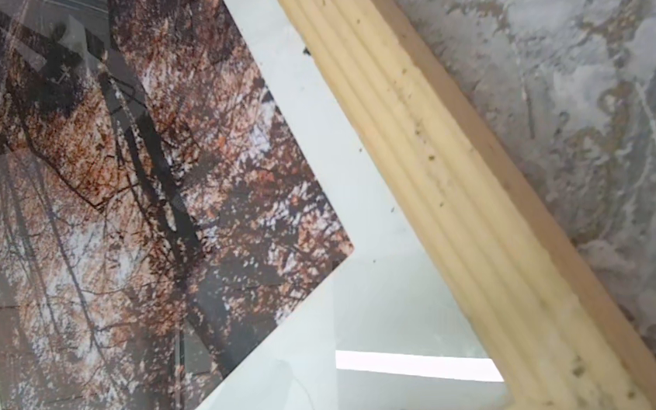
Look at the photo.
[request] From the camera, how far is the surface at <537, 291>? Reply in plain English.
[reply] Seen from the camera, the surface at <537, 291> lies at a depth of 10.0 cm.
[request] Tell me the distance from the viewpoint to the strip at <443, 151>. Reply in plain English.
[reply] The strip at <443, 151> has a depth from the camera of 11.6 cm.
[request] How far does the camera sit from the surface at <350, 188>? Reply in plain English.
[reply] The range from the camera to the surface at <350, 188> is 13.8 cm.
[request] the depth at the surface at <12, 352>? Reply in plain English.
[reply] From where the picture was taken, the surface at <12, 352> is about 30.1 cm away.
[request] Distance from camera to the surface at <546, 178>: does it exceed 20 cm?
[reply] No.
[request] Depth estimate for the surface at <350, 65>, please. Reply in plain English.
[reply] The camera is separated from the surface at <350, 65> by 13.3 cm.
